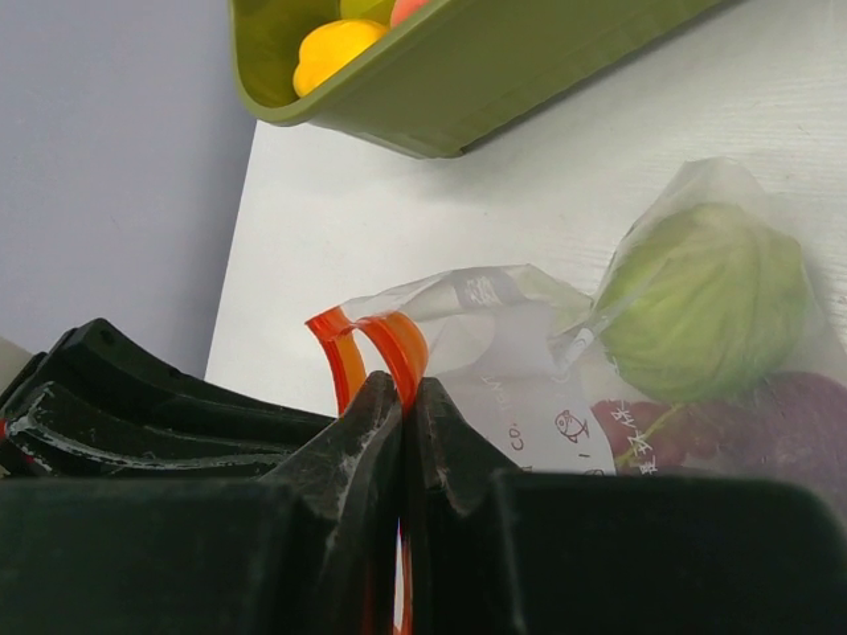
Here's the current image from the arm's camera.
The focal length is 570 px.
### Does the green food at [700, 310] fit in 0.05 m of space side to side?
no

